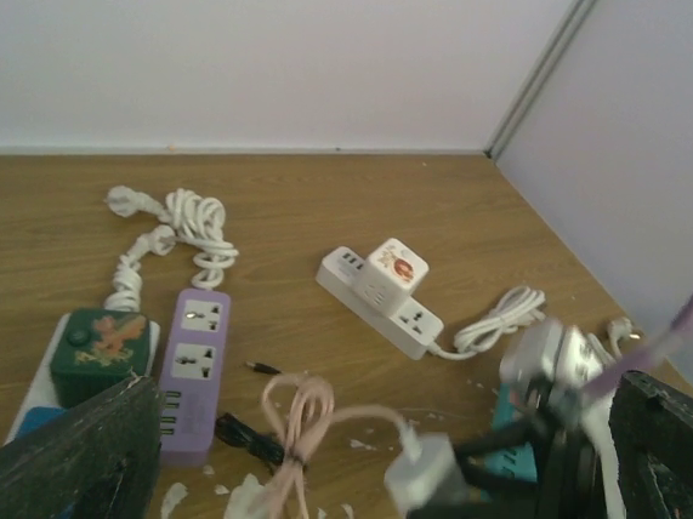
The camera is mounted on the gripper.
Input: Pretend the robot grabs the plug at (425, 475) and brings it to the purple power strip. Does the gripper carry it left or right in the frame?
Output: left
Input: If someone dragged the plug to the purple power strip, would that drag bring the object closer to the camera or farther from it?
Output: farther
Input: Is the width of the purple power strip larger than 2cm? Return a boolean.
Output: true
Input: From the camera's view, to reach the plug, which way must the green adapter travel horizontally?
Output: right
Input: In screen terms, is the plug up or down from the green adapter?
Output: down
